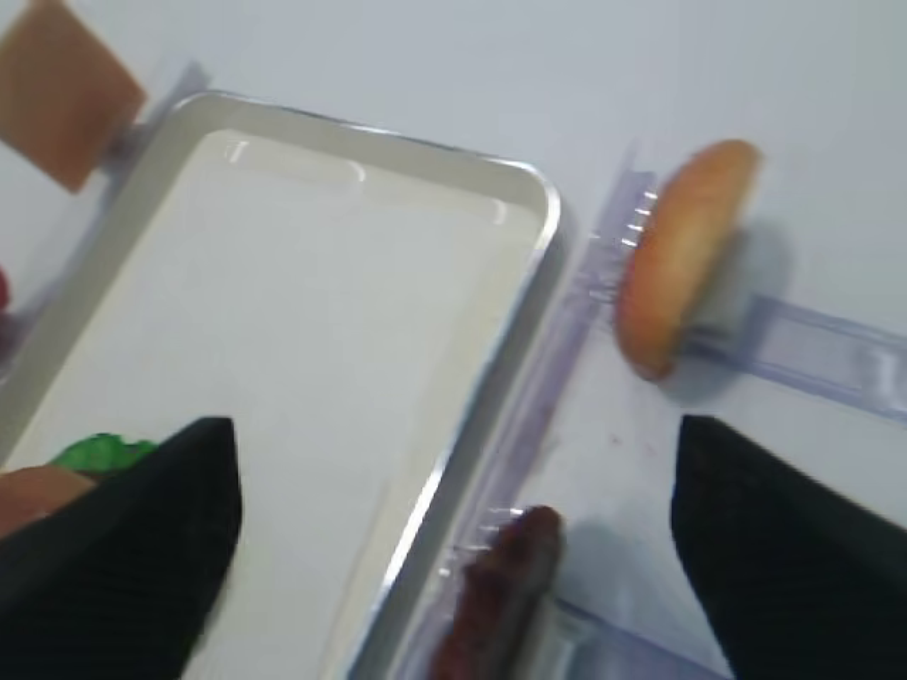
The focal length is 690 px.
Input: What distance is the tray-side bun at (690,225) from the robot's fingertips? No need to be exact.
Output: Approx. 14 cm.
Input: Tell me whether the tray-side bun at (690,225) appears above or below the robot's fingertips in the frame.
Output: Above.
